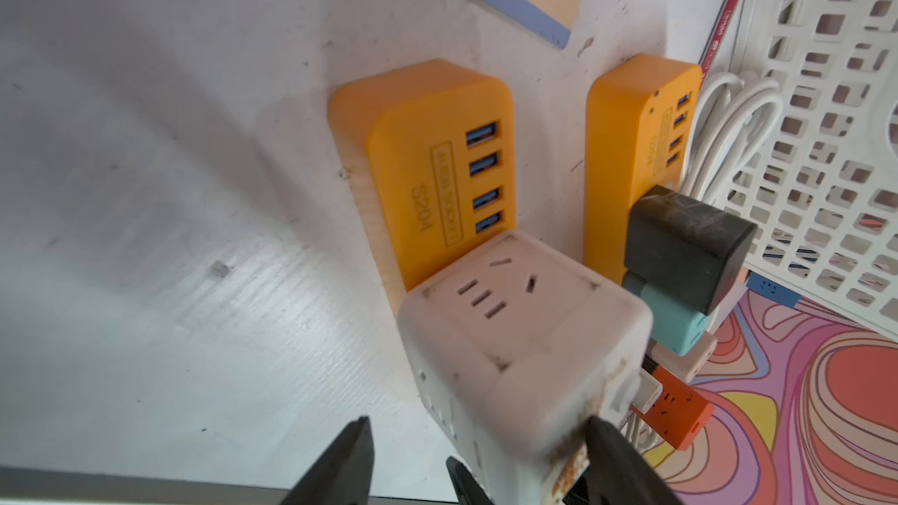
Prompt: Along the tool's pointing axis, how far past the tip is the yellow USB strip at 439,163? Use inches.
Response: The yellow USB strip at 439,163: 1.6 inches.

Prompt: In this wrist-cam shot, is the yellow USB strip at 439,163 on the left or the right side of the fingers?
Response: It's left for the yellow USB strip at 439,163.

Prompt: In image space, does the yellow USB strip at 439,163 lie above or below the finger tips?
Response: The yellow USB strip at 439,163 appears above the finger tips in the 2D image.

